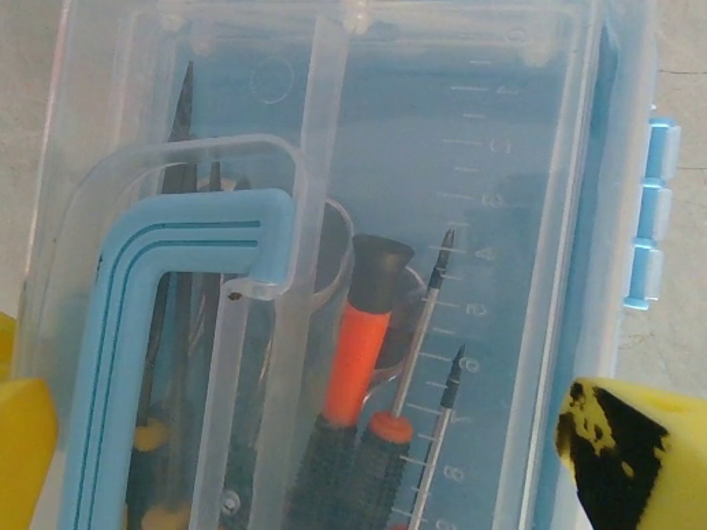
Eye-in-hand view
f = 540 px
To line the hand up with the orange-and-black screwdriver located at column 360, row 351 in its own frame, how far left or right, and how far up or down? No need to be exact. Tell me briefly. You'd move 1 centimeter right and 2 centimeters down.
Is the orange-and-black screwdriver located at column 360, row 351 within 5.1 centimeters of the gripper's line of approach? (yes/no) yes
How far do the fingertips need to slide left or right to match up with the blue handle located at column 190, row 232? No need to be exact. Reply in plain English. Roughly 3 centimeters left for the blue handle located at column 190, row 232.
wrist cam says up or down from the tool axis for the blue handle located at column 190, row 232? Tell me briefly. Up in the wrist-cam view.
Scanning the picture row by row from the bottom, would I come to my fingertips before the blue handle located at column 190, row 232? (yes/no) Yes.
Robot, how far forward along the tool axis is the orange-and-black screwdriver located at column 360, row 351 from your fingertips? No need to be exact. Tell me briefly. I'd say 4 centimeters.
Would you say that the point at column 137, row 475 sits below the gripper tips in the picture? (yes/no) Yes.
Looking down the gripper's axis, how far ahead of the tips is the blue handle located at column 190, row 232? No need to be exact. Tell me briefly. 4 centimeters or so.
